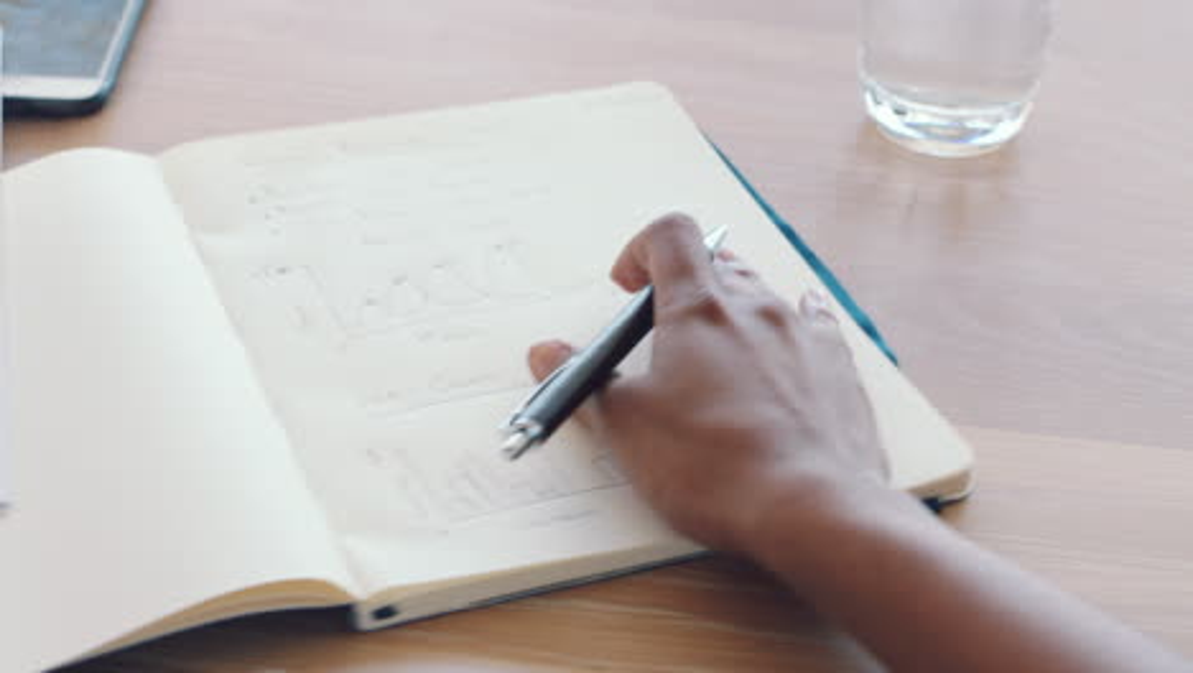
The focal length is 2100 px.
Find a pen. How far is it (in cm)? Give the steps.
Position in the image: (585, 370)
Opposite edges: (503, 452), (725, 228)
Apparent size = sqrt((725 - 503)^2 + (452 - 228)^2) = 315 px
Real size: about 9.5 cm
Distance = focal length * real size / apparent size = 2100 * 9.5 / 315 = 63.3 cm
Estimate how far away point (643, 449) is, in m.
0.620
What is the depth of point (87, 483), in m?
0.603
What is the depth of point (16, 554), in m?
0.584
